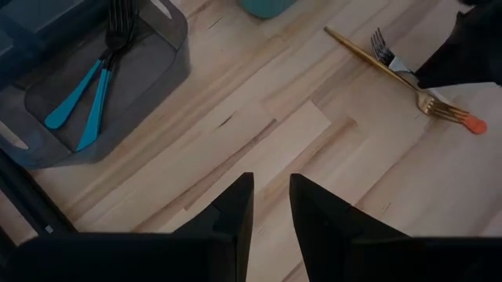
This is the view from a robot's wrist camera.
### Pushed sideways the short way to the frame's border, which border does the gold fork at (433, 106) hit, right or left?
right

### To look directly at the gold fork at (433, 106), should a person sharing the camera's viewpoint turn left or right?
right

